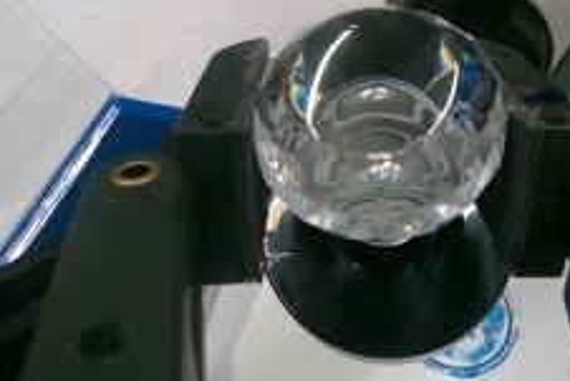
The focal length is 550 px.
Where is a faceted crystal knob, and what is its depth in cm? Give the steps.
Position in the image: (382, 92)
Endpoints: (255, 108), (503, 143)
Span in pixels = sqrt((503 - 255)^2 + (143 - 108)^2) = 250 px
Real span: about 4.1 cm
Distance = focal length * real span / span in pixels = 550 * 4.1 / 250 = 9.0 cm
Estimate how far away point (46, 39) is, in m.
0.254
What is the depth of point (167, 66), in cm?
30.5
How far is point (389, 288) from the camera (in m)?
0.100
